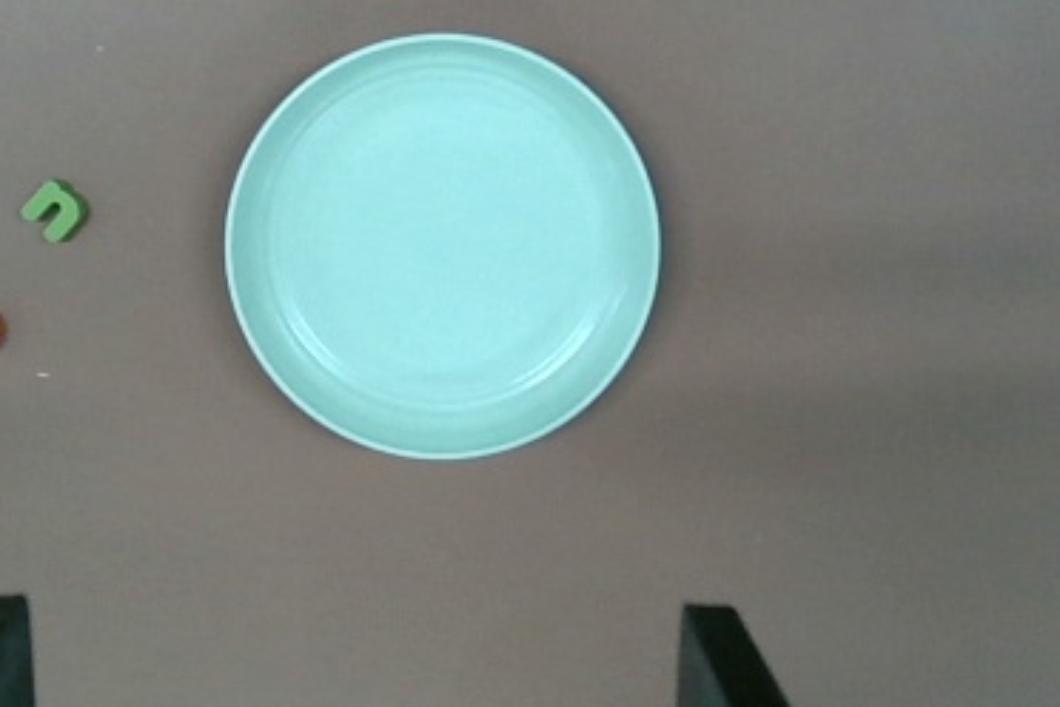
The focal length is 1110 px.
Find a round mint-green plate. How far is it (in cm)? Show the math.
Pixel: (440, 209)
Opposite edges: (226, 246), (659, 246)
Apparent span = 659 - 226 = 433 px
Actual span ≈ 19.8 cm
Depth = focal length × actual span / apparent span = 1110 × 19.8 / 433 = 50.8 cm
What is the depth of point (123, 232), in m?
0.530
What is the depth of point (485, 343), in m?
0.532
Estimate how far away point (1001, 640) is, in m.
0.559
